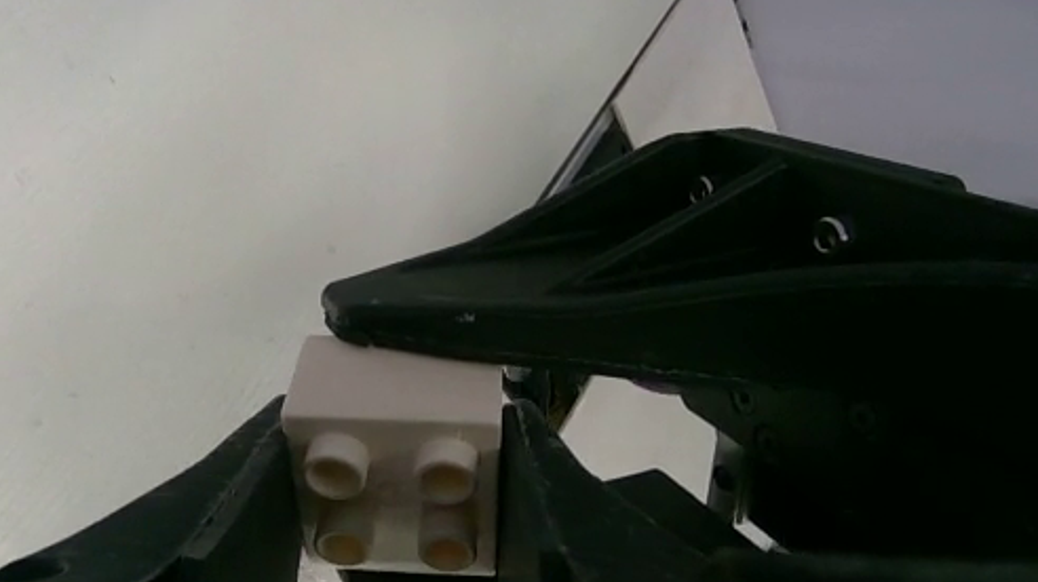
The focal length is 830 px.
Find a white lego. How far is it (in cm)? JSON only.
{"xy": [395, 431], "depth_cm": 12.4}
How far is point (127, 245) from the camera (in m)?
0.336
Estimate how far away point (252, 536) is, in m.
0.102
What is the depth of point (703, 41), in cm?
63.8
